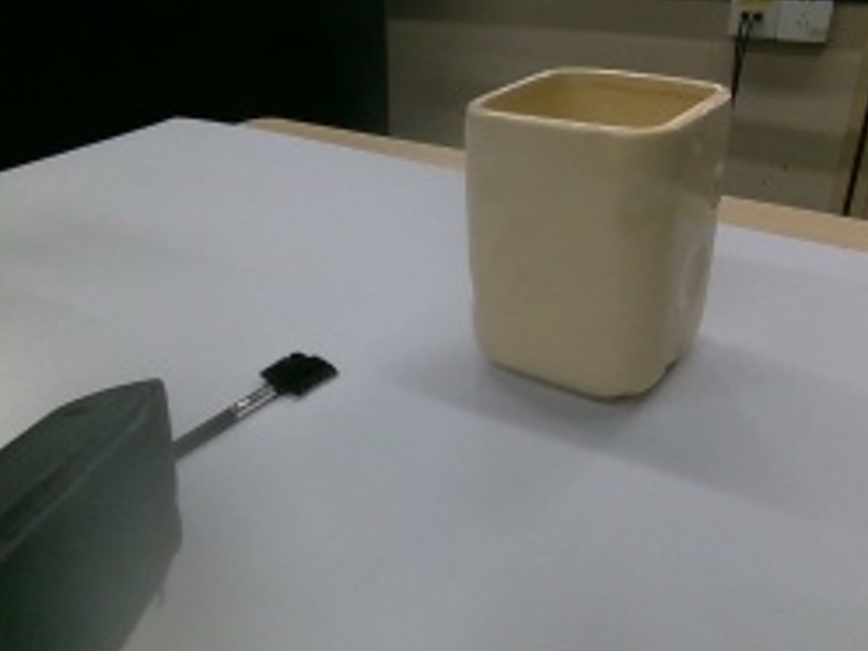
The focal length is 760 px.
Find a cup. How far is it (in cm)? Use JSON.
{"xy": [593, 229], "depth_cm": 26.2}
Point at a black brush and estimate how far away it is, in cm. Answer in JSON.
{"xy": [260, 397], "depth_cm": 31.6}
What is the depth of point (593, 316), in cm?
28.0
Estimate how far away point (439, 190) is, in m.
0.52
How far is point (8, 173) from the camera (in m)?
0.59
